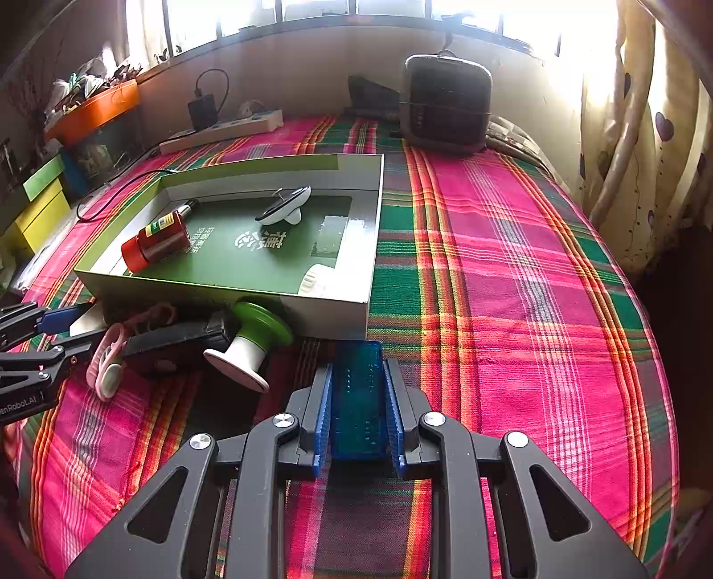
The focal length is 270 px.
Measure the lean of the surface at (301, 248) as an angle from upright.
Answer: 88°
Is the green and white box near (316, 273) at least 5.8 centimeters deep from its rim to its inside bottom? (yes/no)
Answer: No
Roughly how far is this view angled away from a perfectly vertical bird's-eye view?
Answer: 41°
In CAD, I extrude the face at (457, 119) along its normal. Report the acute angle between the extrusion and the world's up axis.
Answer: 86°
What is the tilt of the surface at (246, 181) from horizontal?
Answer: 78°
